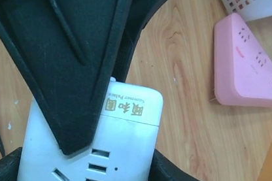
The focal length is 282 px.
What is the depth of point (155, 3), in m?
0.16
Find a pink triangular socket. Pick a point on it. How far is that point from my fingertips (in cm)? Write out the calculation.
Where the fingertips would meet: pixel (86, 155), depth ≈ 14.9 cm
Pink triangular socket: pixel (248, 60), depth ≈ 37.3 cm
Ahead = object depth − fingertip depth = 37.3 − 14.9 = 22.4 cm
Right of the fingertips ≈ 20.8 cm
Down from the fingertips ≈ -9.6 cm
Total distance = √(ahead² + right² + down²) = √(22.4² + 20.8² + (-9.6)²) = 32.0 cm
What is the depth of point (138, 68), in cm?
35.4
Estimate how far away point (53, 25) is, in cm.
10.5
